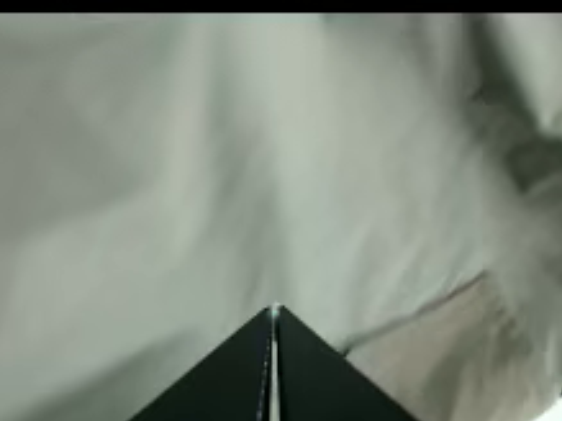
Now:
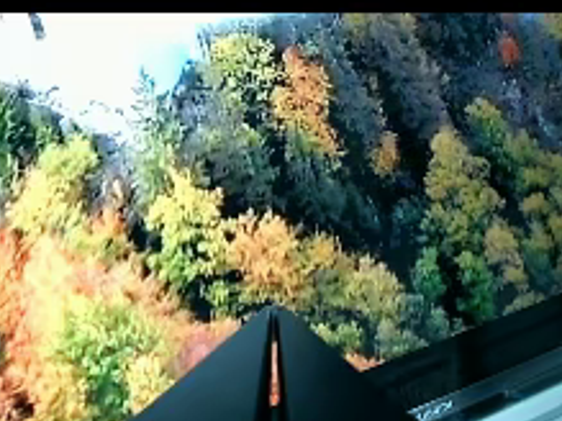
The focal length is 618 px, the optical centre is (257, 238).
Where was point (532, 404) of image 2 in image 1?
out of view
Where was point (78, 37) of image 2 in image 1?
out of view
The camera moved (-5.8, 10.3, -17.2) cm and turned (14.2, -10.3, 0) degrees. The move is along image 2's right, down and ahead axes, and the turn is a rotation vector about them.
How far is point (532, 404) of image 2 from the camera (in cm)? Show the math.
Same point in image 1: out of view, so can't triangulate
Depth by eye ≈ 41.9 cm
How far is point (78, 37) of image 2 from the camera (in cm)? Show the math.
Same point in image 1: out of view, so can't triangulate
Depth by eye ≈ 32.5 cm
